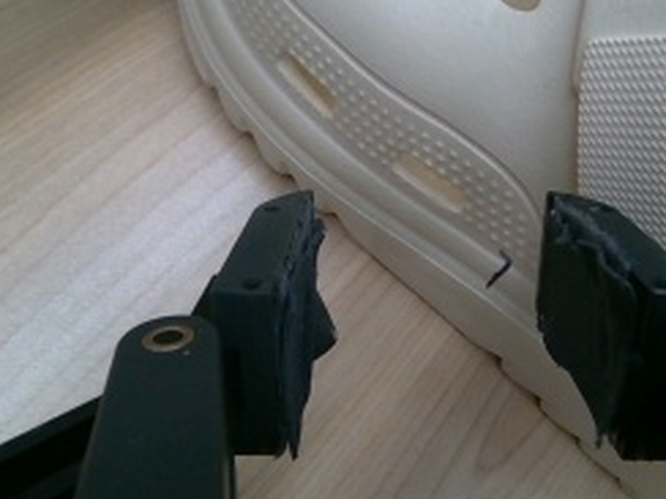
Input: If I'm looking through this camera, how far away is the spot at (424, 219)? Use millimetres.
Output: 143 mm
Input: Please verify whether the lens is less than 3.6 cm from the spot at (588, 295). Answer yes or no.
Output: no
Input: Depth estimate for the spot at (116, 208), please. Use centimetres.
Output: 15.6 cm
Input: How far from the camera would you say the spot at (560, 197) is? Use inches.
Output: 3.8 in
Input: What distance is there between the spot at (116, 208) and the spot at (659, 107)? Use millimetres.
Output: 126 mm
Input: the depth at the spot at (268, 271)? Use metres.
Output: 0.080 m
